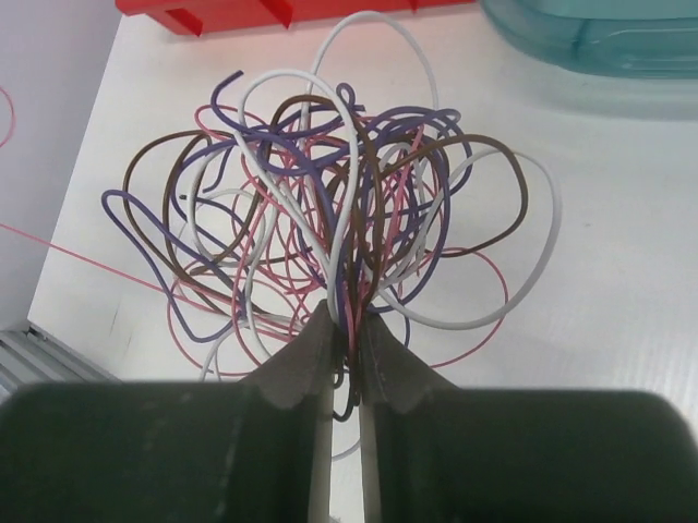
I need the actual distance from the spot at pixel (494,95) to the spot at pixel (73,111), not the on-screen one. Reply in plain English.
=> The segment joining the spot at pixel (494,95) and the spot at pixel (73,111) has a length of 665 mm.
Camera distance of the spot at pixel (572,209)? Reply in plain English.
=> The camera sees the spot at pixel (572,209) at a depth of 287 mm.
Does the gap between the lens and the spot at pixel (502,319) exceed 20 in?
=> no
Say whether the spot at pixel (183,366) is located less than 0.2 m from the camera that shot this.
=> no
